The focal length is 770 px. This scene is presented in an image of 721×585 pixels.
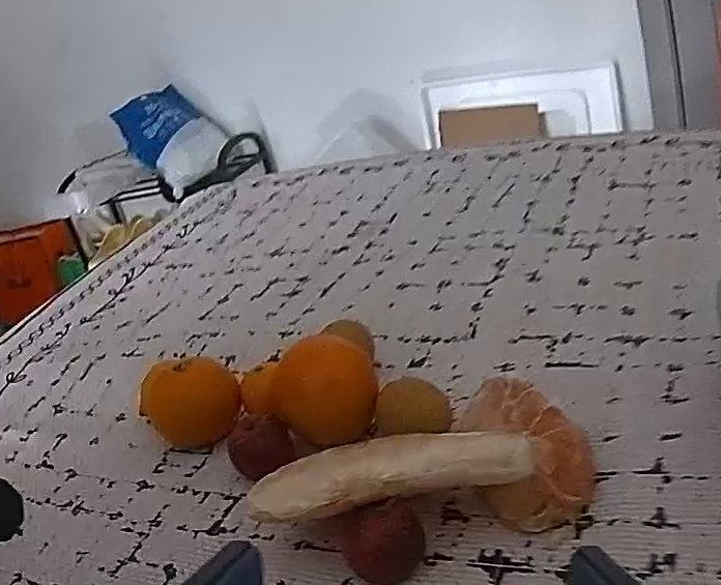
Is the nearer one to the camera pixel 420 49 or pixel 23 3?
pixel 420 49

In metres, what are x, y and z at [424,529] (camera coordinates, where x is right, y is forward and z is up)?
(0.019, 0.232, -0.073)

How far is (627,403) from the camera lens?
0.259m

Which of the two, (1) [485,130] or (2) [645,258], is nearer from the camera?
(2) [645,258]

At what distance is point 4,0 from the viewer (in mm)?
2120

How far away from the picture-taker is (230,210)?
59.1cm

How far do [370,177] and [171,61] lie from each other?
5.505 feet

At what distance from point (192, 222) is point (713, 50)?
136.1cm

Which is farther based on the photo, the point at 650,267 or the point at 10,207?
the point at 10,207

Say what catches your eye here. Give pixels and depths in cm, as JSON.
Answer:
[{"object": "banana", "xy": [390, 477], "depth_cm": 21.8}, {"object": "peeled mandarin", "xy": [540, 452], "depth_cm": 22.1}]

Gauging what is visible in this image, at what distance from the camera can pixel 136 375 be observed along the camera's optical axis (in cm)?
37.3

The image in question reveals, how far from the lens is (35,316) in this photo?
51.1cm

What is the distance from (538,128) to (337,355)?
61.15 inches

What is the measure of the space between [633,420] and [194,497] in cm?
16.3

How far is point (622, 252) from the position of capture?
35.2 centimetres

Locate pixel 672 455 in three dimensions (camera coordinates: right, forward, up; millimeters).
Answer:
(100, 229, -51)

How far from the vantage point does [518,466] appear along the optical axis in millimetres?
210

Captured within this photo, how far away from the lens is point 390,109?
6.227 ft
